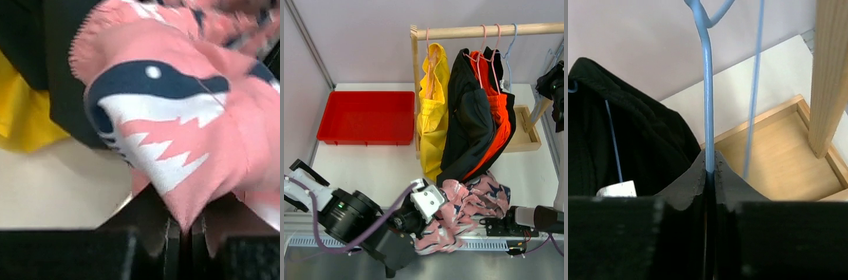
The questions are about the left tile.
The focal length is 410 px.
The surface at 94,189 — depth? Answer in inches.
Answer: Around 21.1 inches.
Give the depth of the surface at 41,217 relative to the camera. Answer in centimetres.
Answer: Roughly 53.5 centimetres from the viewpoint.
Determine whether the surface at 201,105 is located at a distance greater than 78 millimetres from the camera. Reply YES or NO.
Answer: YES
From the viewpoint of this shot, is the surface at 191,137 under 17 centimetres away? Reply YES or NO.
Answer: YES
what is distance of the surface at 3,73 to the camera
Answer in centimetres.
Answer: It's 46.0 centimetres away.
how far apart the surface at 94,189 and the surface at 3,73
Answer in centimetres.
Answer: About 17.8 centimetres.
